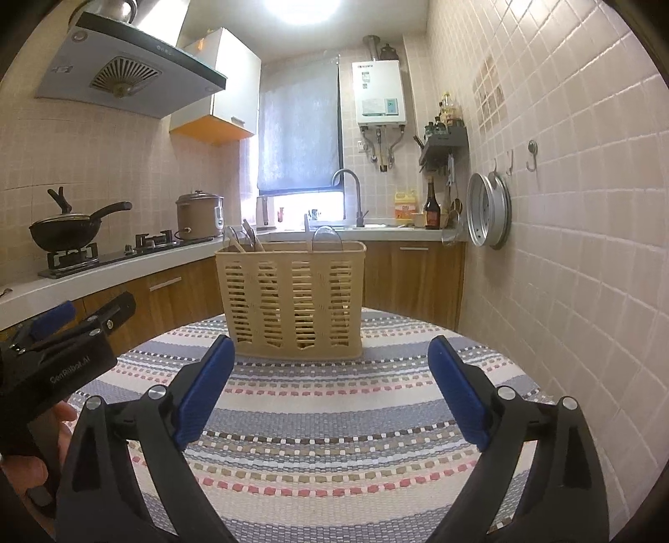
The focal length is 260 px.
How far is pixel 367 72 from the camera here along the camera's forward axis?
142.5 cm

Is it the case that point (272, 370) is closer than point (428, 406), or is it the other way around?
point (428, 406)

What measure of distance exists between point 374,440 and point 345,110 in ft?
6.54

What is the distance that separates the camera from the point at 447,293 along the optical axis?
1.24 meters

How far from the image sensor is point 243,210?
177.5 cm

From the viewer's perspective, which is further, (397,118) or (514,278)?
(397,118)

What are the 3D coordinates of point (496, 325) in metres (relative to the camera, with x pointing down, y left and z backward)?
(0.183, -0.554, -0.746)

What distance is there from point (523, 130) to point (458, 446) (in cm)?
71.1

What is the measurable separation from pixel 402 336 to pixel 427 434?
7.79 inches

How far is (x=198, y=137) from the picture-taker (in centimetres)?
138.9

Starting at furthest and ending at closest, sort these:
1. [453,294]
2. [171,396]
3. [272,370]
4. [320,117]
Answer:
[320,117] > [453,294] > [272,370] > [171,396]

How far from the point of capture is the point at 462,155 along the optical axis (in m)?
1.03

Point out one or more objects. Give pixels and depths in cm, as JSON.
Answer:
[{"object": "utensils", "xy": [246, 238], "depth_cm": 32.2}, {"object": "basket", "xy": [292, 300], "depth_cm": 30.6}, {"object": "striped tabletop", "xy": [334, 438], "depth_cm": 19.9}]

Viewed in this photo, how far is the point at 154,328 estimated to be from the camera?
0.64 m

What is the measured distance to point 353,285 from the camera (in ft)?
0.99

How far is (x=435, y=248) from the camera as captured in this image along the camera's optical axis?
1198 mm

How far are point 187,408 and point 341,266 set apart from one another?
0.24m

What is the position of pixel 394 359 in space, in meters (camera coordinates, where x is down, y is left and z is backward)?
(0.116, -0.080, -0.325)
